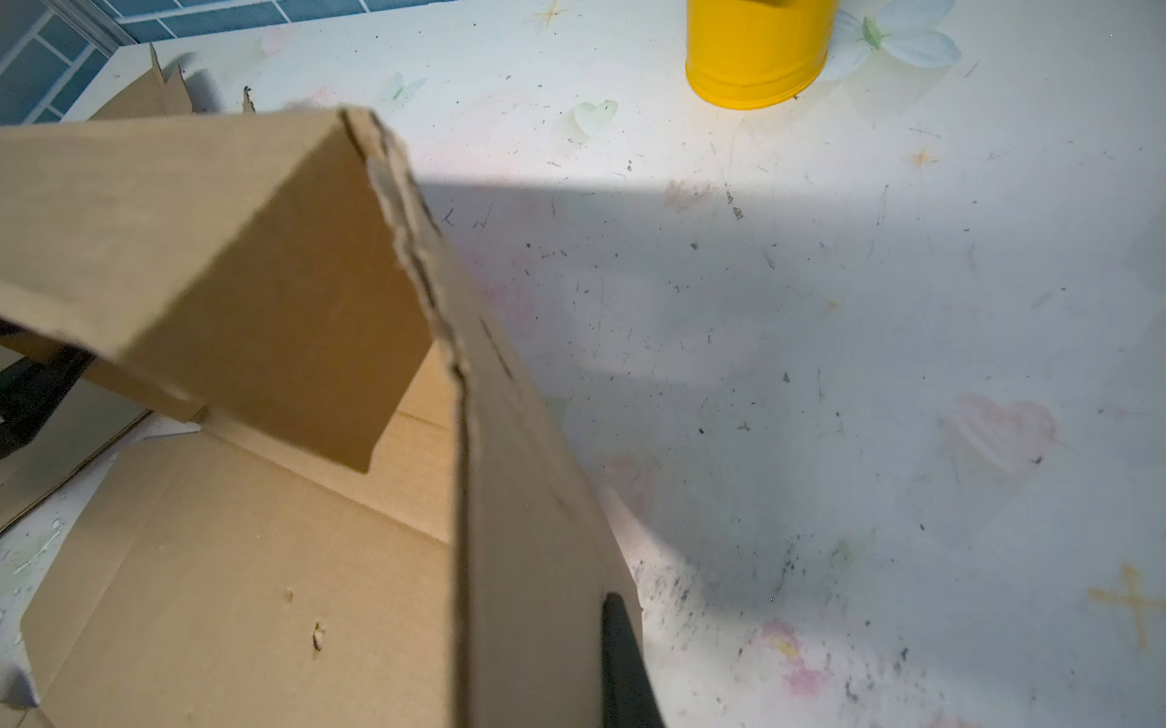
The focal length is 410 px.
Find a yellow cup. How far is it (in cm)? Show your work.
Location: (755, 41)
Edges: (688, 54), (826, 54)
Size in the image = 826 − 688 = 138 px
Real size ≈ 8.4 cm
Distance = focal length × real size / size in the image = 410 × 8.4 / 138 = 25.0 cm
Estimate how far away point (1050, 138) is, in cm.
22.4
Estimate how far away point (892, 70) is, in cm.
26.1
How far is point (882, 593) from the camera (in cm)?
17.1
